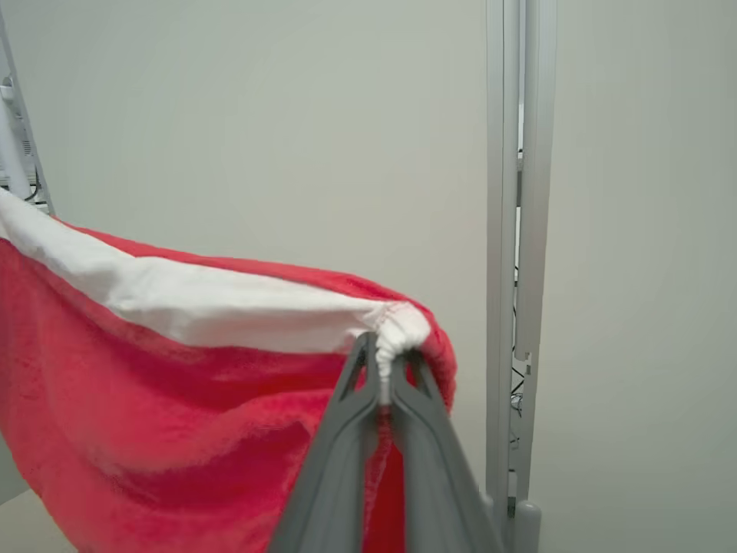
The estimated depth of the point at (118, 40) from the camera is 24.6 inches.
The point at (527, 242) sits 17.6 inches from the camera.
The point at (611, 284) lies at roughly 16.6 inches from the camera.
